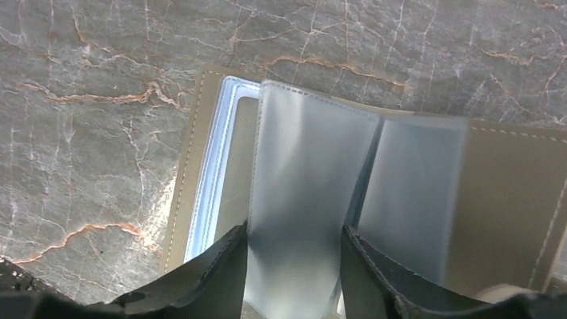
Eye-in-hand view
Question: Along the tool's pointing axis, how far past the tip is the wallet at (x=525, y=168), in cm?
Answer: The gripper's remaining advance to be level with the wallet at (x=525, y=168) is 2cm.

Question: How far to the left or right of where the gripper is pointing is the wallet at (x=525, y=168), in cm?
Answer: I need to move sideways to line up with the wallet at (x=525, y=168), and the move is 10cm right.

